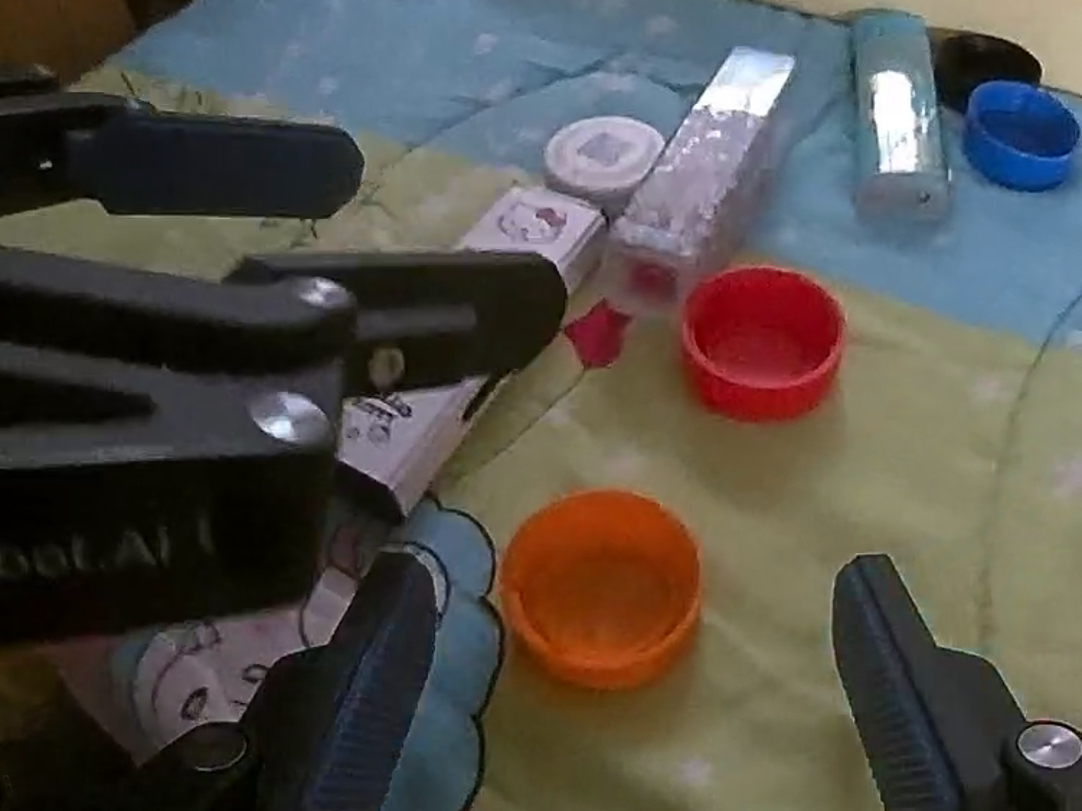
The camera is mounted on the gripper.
Q: Can you estimate how wide the orange cap at 601,588 actually is? Measure in m.
A: 0.03 metres
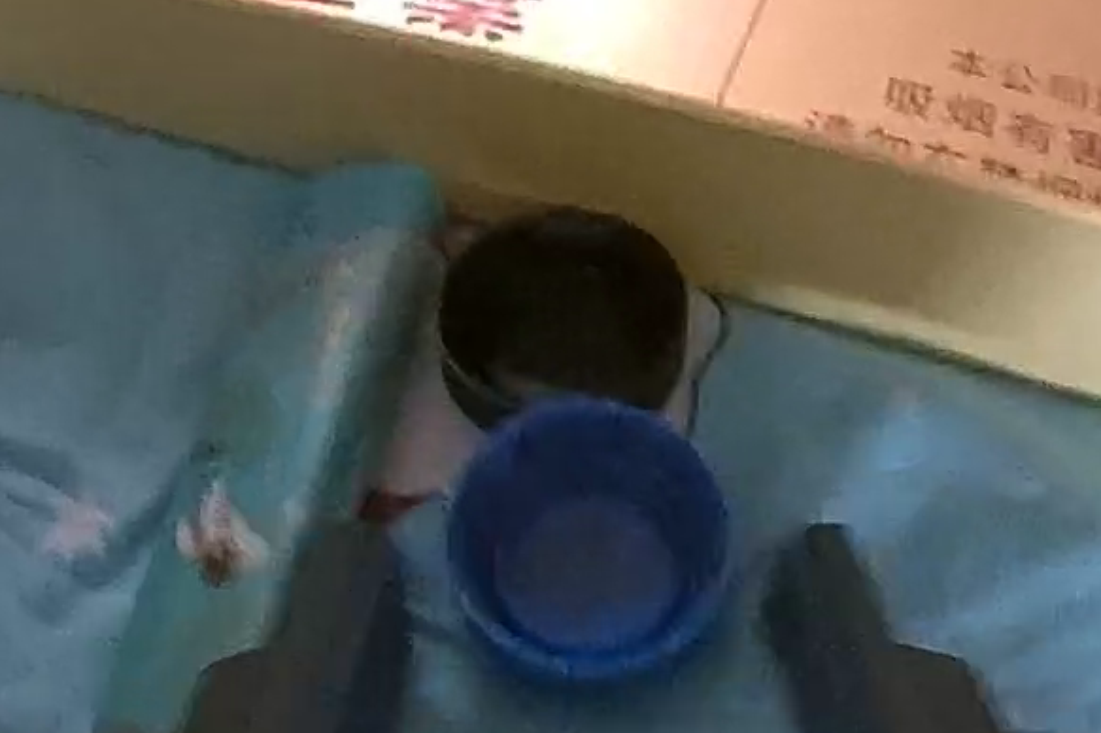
Q: Can you estimate how wide the blue cap at 592,537 actually is? Measure in m.
A: 0.03 metres
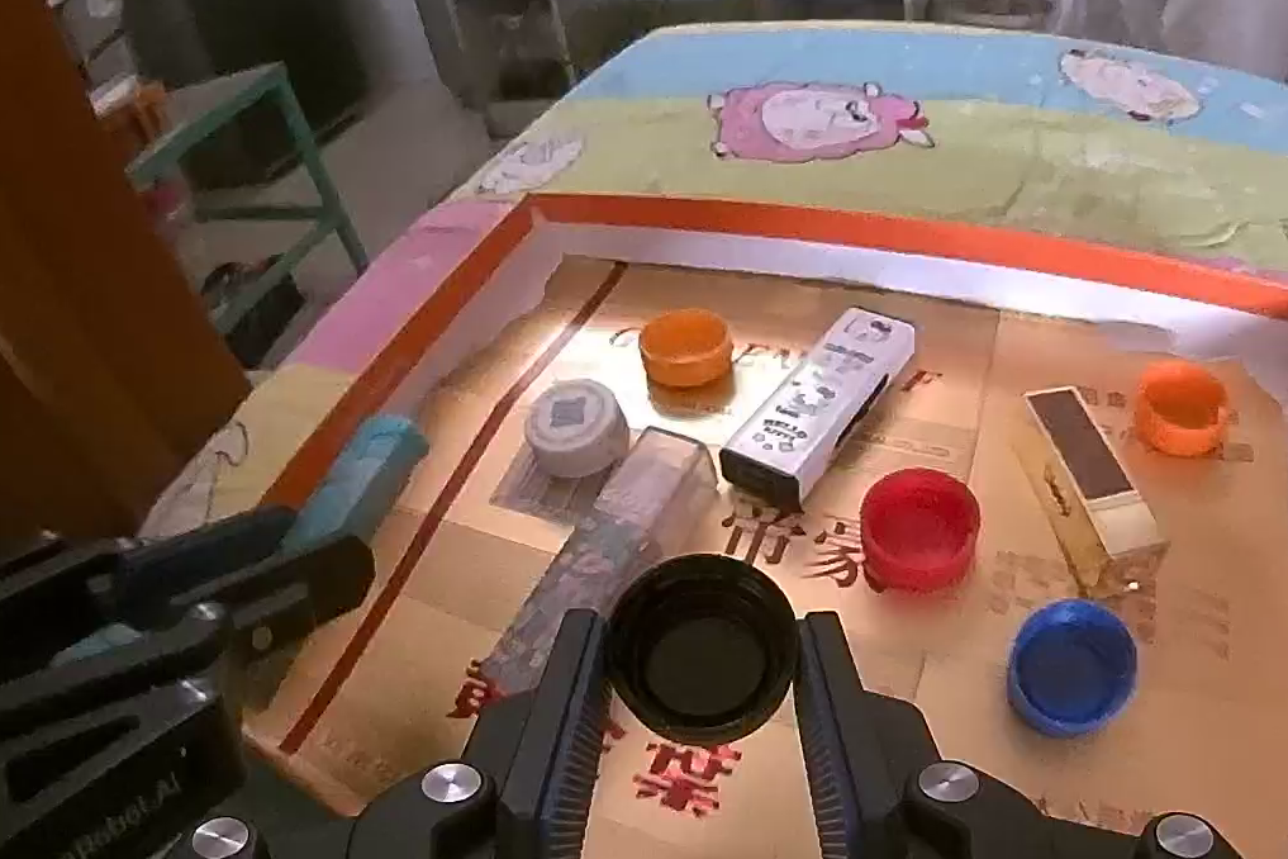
Q: Can you estimate how wide the red cap at 920,527 actually is? Measure in m.
A: 0.03 metres
